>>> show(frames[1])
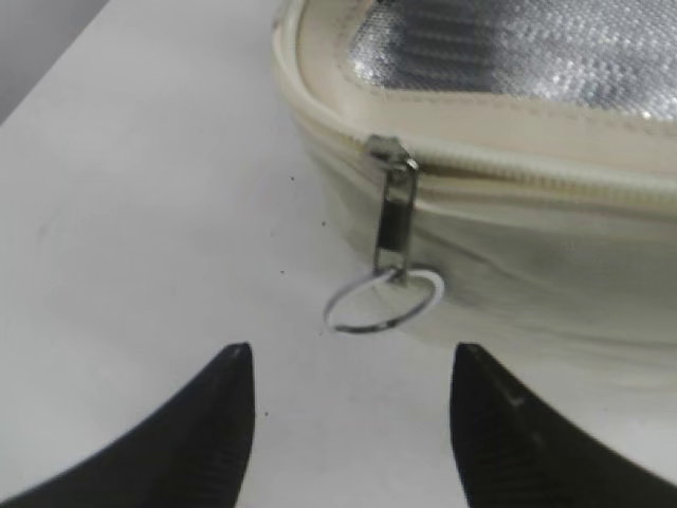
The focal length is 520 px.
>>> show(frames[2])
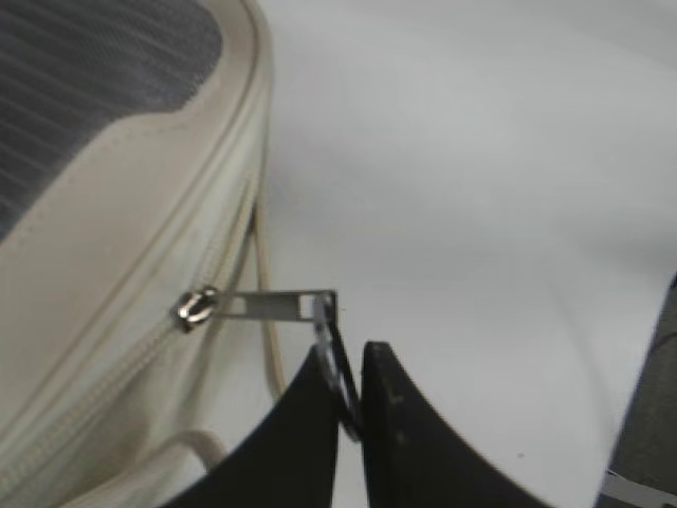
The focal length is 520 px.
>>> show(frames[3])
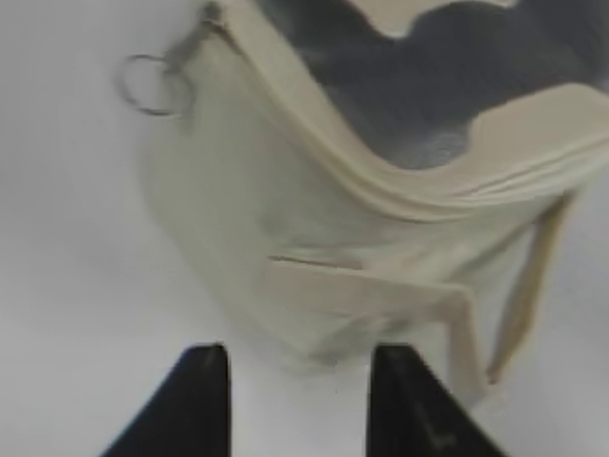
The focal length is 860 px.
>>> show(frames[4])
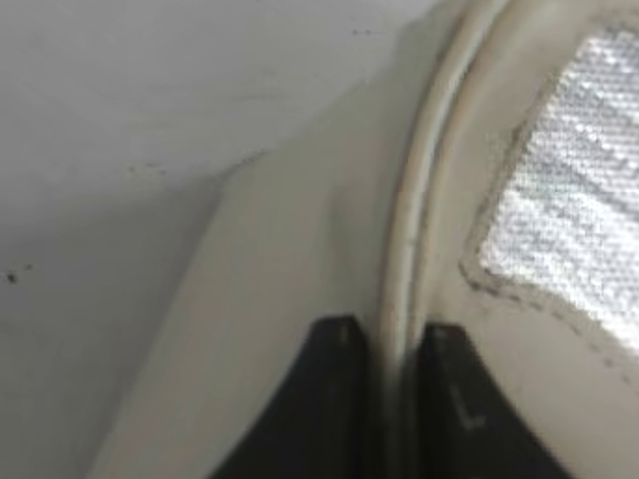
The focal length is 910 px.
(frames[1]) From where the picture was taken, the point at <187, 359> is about 223mm away.
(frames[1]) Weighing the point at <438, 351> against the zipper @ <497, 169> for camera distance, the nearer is the zipper @ <497, 169>.
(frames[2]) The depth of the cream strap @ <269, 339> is 238mm.
